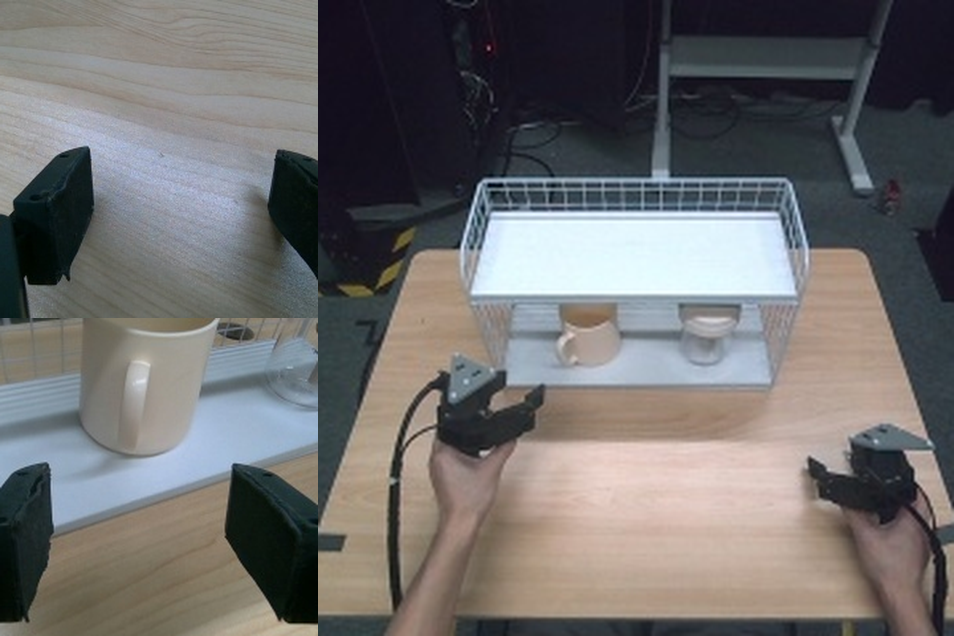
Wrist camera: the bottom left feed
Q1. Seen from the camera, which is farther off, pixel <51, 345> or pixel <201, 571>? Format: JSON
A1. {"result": "pixel <51, 345>"}

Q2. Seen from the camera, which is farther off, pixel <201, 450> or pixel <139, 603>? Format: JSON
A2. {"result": "pixel <201, 450>"}

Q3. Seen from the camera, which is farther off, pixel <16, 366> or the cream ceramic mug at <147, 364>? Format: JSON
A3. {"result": "pixel <16, 366>"}

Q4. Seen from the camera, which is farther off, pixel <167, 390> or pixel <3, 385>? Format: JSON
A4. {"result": "pixel <3, 385>"}

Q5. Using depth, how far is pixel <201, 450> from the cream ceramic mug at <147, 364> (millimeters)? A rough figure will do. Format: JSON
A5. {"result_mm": 93}

